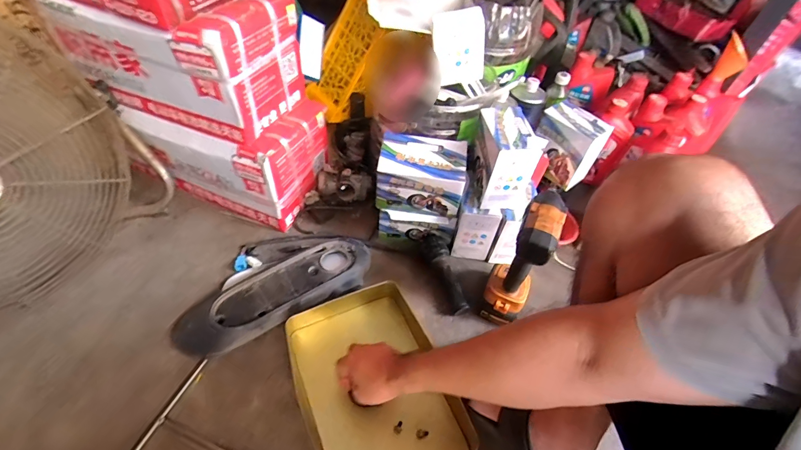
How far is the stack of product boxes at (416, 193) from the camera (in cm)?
75.4
